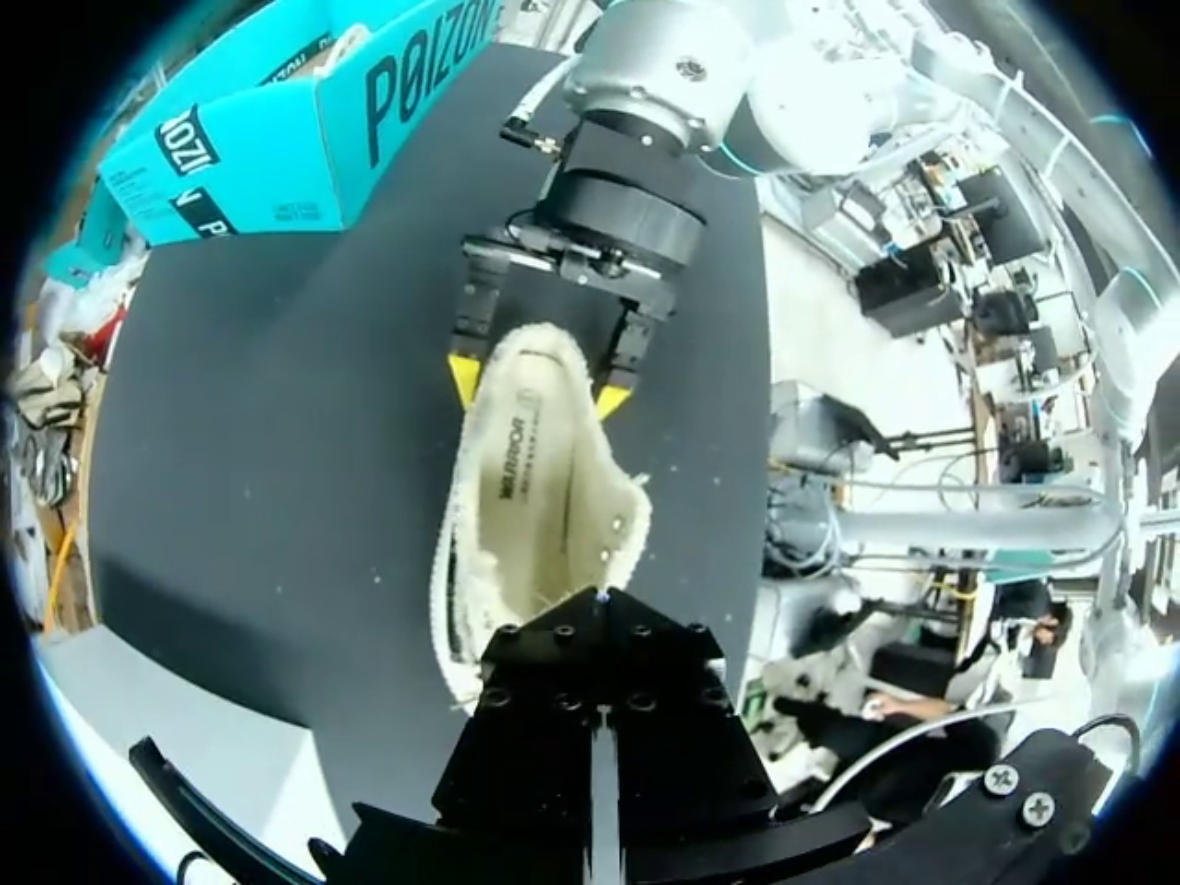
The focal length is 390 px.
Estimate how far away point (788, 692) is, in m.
1.293
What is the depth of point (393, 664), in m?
0.216
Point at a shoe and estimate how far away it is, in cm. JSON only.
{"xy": [546, 520], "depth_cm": 24.5}
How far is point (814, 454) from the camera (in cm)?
99.8
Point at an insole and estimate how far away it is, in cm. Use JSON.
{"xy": [526, 465], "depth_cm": 24.4}
